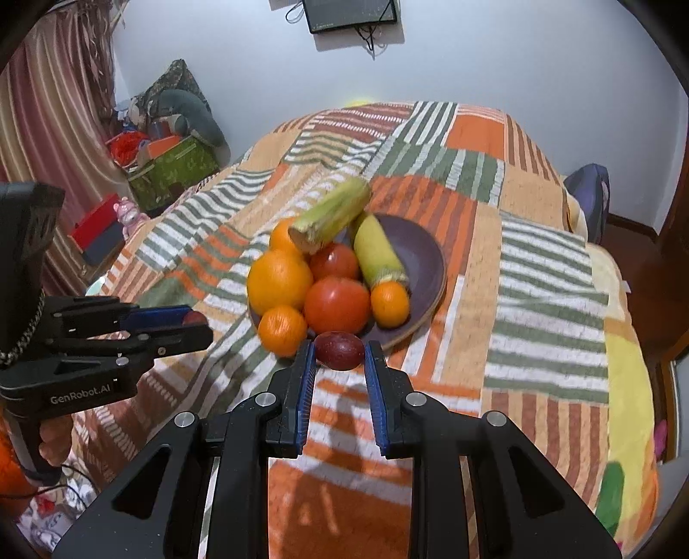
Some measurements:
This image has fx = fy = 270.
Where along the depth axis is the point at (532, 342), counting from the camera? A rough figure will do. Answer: That's 17 cm.
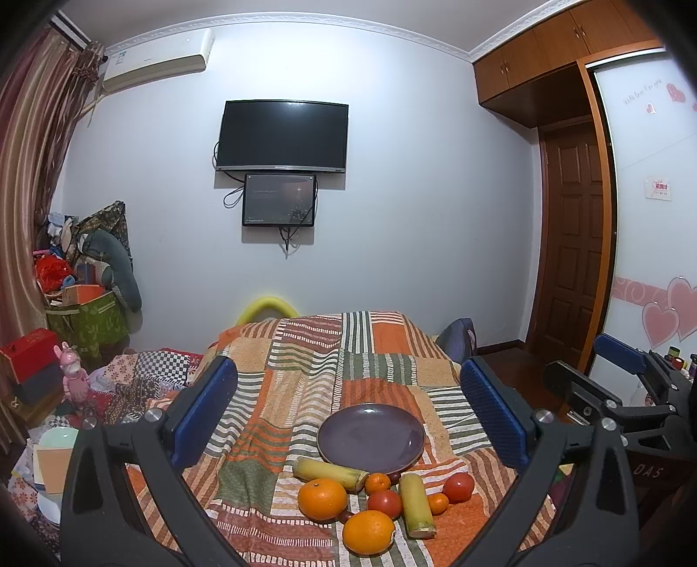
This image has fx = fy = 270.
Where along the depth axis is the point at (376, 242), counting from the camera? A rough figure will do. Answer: That's 159 cm.
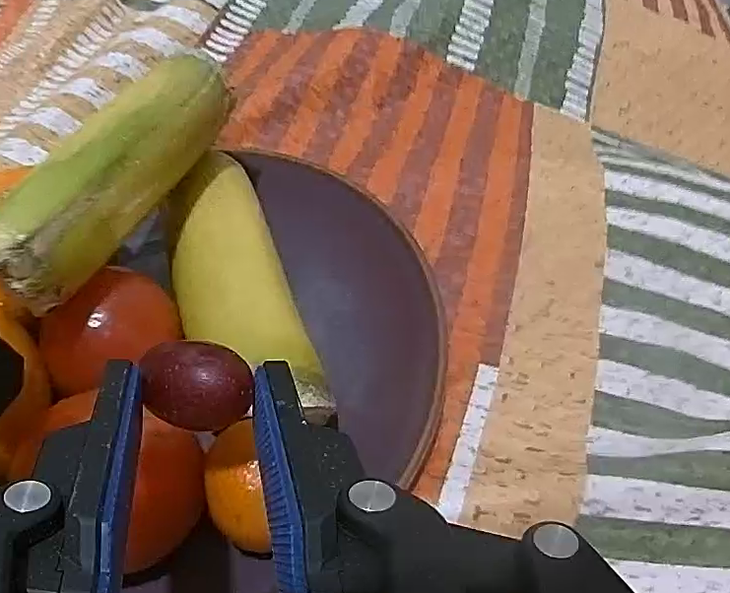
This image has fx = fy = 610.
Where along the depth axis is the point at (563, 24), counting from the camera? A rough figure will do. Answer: That's 32 cm.
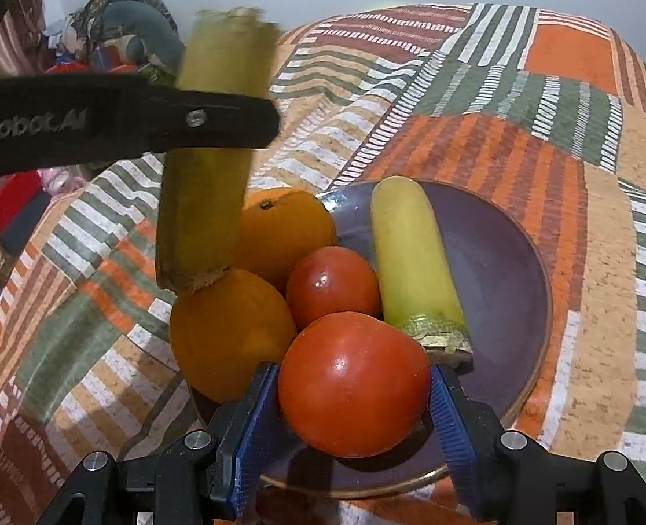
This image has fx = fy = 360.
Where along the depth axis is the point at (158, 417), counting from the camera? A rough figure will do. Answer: That's 17 cm.
